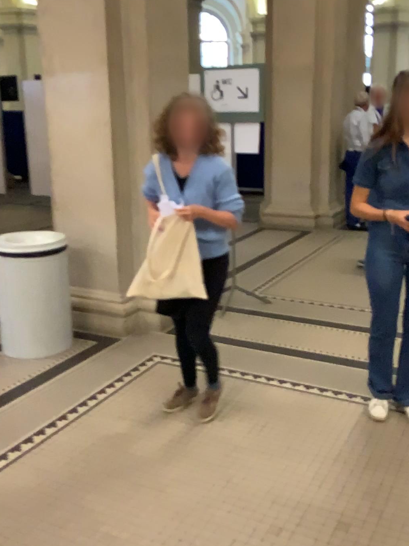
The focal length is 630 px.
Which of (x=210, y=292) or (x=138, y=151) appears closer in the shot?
(x=210, y=292)

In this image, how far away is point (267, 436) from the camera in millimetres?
2999

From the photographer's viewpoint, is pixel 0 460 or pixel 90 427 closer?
pixel 0 460

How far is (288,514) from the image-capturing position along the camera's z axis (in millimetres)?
2432

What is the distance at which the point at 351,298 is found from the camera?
4.88m

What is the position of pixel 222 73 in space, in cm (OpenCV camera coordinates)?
(13, -146, 458)

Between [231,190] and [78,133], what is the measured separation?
1.72 meters

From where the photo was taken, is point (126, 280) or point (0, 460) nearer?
point (0, 460)

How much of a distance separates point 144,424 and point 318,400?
36.4 inches

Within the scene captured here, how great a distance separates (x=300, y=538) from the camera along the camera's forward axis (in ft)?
7.55

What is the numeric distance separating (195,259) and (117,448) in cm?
93

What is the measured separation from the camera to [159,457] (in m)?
2.84

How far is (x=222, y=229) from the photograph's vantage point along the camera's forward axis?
2.88 metres

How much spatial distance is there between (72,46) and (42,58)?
32cm

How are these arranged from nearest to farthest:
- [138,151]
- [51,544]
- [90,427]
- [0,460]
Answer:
[51,544] → [0,460] → [90,427] → [138,151]

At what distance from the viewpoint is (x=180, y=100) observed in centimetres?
278

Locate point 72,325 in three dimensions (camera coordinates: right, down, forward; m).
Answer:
(-0.91, 0.36, 4.41)

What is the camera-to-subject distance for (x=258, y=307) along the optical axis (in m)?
4.72

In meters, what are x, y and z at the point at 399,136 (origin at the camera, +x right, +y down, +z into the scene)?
(0.88, -0.62, 2.81)

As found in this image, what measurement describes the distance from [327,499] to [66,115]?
2930 mm

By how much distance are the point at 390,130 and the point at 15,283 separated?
2.38 meters

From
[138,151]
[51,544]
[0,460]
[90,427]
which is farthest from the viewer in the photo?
[138,151]

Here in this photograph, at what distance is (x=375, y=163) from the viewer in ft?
9.47
